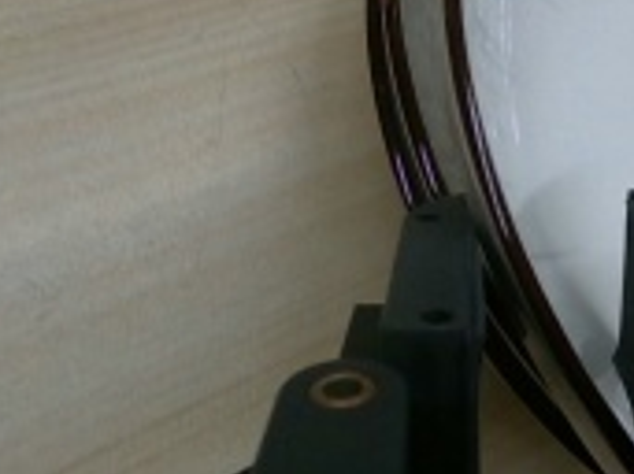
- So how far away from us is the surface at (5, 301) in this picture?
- 13.7 cm.
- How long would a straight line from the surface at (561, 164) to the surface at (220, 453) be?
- 7.6 cm.
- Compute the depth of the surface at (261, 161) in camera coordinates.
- 15.3 cm.
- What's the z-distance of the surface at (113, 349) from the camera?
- 13.7 cm.
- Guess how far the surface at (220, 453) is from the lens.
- 13.6 cm.
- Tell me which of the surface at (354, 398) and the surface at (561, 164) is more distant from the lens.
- The surface at (561, 164).
